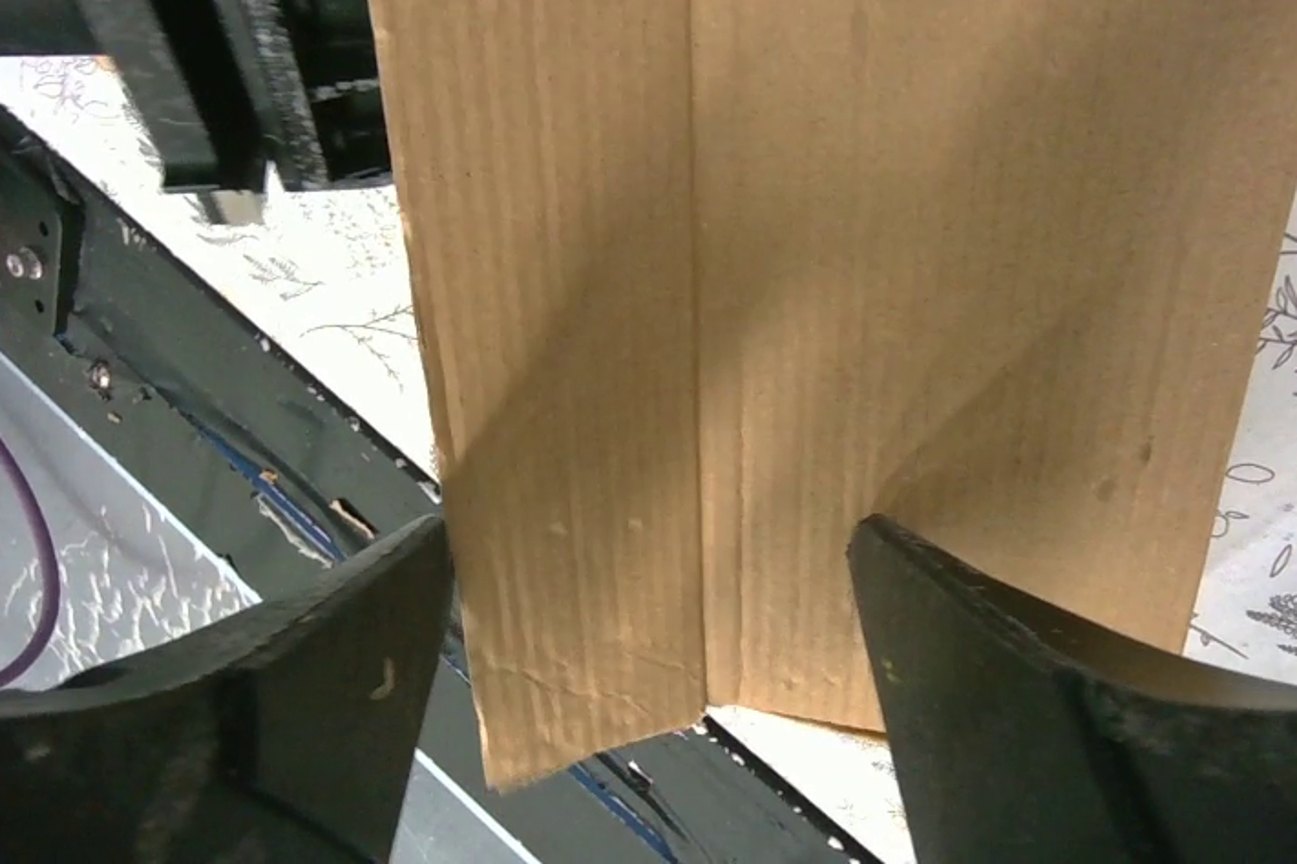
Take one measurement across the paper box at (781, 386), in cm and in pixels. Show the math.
Actual span ≈ 13.4 cm
Opposite edges: (430, 386), (1244, 386)
Span in the image = 1244 − 430 = 814 px
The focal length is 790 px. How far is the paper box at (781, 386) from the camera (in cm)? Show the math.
Depth = focal length × actual span ÷ span in the image = 790 × 13.4 ÷ 814 = 13.0 cm
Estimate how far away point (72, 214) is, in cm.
32.0
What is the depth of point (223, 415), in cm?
32.4
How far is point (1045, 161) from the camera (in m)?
0.122
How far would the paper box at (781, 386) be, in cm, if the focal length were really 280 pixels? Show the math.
Depth = focal length × actual span ÷ span in the image = 280 × 13.4 ÷ 814 = 4.6 cm
